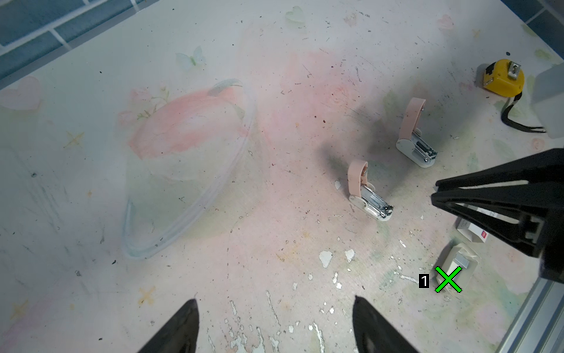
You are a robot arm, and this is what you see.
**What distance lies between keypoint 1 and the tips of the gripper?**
Looks like 0.324 m.

